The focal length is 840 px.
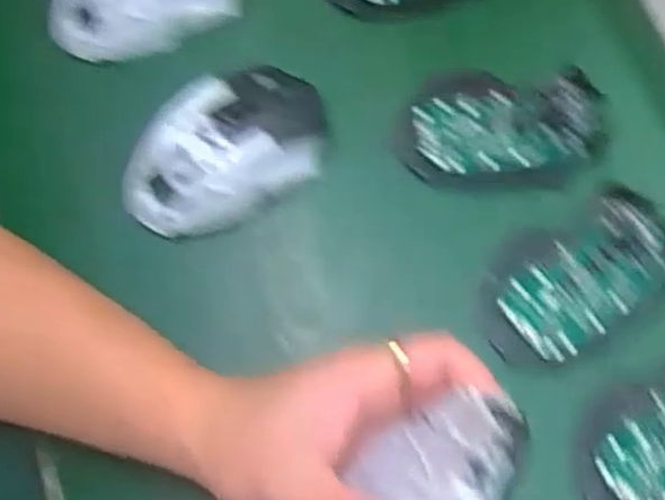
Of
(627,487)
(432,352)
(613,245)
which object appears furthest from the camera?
(613,245)

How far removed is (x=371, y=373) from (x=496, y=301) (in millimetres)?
109

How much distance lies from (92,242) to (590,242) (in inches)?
12.08

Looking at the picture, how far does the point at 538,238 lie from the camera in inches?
17.82

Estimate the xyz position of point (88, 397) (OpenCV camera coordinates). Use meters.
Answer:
(-0.108, 0.066, 0.387)

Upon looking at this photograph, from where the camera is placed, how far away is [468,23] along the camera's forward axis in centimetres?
51.2

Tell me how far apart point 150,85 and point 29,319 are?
17.3 cm

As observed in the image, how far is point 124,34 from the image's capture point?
49.9 cm

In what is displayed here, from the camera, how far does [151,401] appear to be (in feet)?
1.24

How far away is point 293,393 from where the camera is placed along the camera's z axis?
0.36 metres

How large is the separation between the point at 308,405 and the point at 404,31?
263mm

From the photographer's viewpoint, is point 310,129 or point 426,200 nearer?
point 310,129

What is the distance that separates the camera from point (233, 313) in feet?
1.83

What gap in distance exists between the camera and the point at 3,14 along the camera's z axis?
1.749ft

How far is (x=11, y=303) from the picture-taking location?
39.8 centimetres

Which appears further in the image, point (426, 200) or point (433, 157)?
point (426, 200)

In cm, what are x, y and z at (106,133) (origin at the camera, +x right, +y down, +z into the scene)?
(-13.3, -6.8, 51.8)

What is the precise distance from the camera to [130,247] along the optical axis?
55.3cm

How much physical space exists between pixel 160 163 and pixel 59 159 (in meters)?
0.10

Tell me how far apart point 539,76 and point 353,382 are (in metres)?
0.23

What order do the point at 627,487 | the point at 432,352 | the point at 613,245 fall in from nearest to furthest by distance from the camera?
the point at 432,352, the point at 627,487, the point at 613,245

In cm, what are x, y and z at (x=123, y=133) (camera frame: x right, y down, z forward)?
(-12.3, -6.8, 51.8)

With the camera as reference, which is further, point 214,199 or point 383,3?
point 383,3
